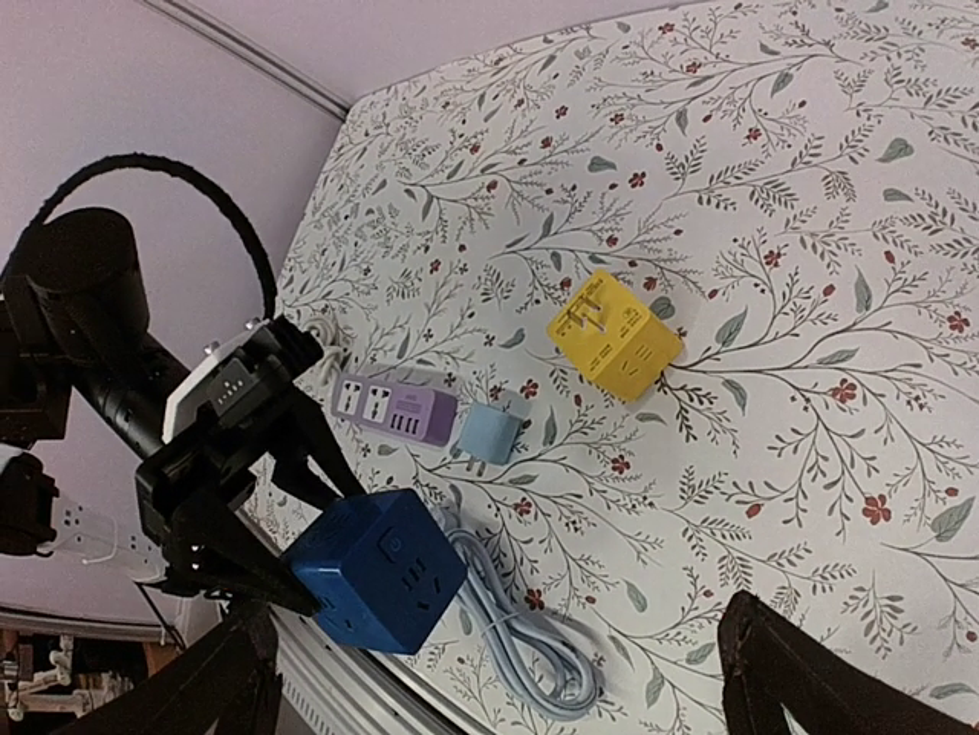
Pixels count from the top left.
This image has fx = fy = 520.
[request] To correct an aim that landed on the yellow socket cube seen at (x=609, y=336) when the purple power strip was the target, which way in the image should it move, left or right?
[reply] Left.
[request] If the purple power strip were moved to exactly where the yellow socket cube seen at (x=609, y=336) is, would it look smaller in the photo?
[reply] No.
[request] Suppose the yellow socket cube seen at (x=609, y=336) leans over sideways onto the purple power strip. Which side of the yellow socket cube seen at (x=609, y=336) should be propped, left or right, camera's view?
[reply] Left.
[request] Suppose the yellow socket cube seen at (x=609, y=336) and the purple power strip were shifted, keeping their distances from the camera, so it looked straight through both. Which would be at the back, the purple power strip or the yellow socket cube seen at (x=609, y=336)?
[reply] The purple power strip.
